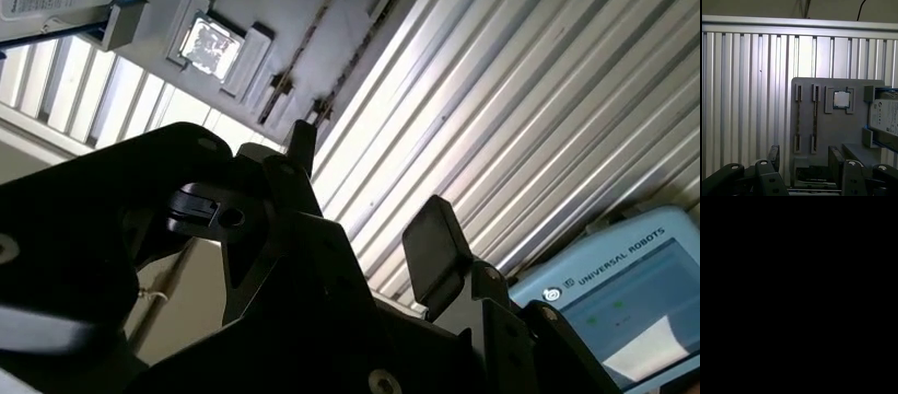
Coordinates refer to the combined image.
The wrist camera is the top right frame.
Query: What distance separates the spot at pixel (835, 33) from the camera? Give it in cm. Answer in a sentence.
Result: The spot at pixel (835, 33) appears at a camera distance of 35.8 cm.
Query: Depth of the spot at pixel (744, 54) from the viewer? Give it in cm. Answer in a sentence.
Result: Seen from the camera, the spot at pixel (744, 54) lies at a depth of 34.6 cm.
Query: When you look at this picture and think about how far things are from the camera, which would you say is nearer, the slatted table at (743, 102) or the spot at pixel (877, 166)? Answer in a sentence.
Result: Of the two, the slatted table at (743, 102) and the spot at pixel (877, 166), the one nearest the camera is the spot at pixel (877, 166).
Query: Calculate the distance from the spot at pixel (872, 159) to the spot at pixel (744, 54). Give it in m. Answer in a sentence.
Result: distance from the spot at pixel (872, 159) to the spot at pixel (744, 54) is roughly 0.366 m
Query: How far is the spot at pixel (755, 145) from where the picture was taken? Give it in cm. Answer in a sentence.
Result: Seen from the camera, the spot at pixel (755, 145) lies at a depth of 35.2 cm.
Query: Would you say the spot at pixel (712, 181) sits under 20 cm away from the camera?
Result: Yes.
